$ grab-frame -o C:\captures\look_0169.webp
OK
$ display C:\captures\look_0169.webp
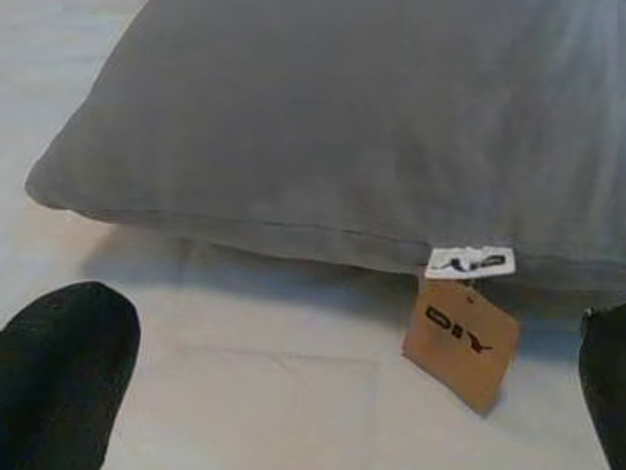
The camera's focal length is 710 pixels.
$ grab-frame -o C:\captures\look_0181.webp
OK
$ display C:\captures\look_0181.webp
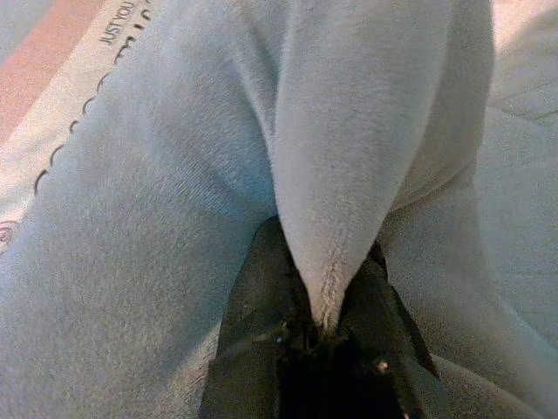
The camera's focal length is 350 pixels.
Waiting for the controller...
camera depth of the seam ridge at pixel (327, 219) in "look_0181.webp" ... 6.1 cm
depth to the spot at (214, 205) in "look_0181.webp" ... 8.5 cm
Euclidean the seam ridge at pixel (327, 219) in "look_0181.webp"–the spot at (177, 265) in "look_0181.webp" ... 4.0 cm
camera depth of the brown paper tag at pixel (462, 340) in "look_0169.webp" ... 25.7 cm
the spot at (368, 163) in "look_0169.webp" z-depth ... 24.0 cm
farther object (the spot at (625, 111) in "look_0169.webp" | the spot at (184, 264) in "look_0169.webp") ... the spot at (184, 264) in "look_0169.webp"
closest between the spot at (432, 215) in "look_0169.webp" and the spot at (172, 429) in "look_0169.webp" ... the spot at (432, 215) in "look_0169.webp"
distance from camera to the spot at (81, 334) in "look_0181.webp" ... 7.6 cm
